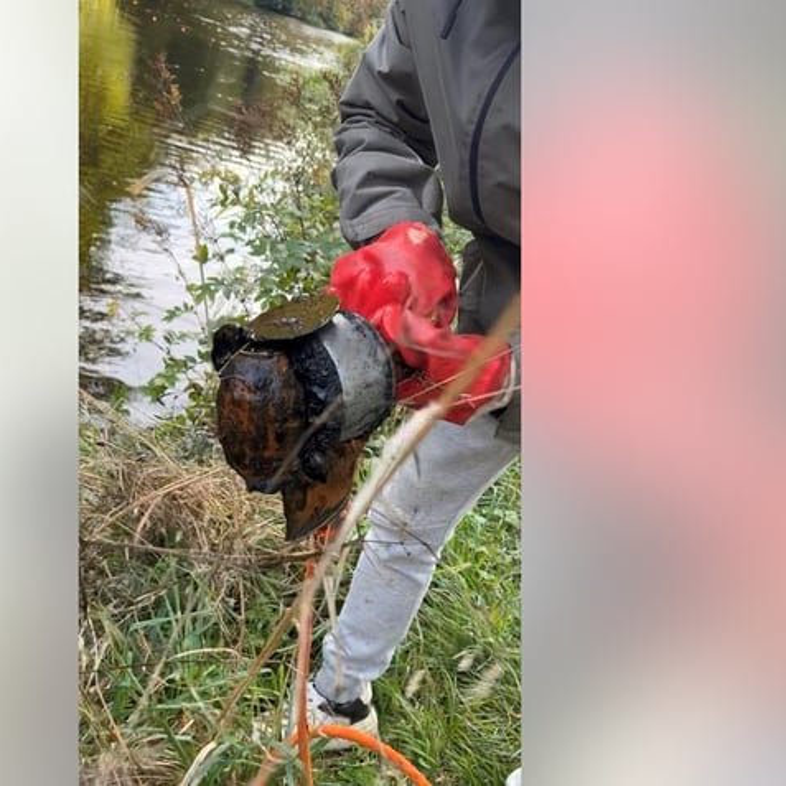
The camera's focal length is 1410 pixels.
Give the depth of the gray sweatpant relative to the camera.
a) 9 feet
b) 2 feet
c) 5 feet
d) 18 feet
a
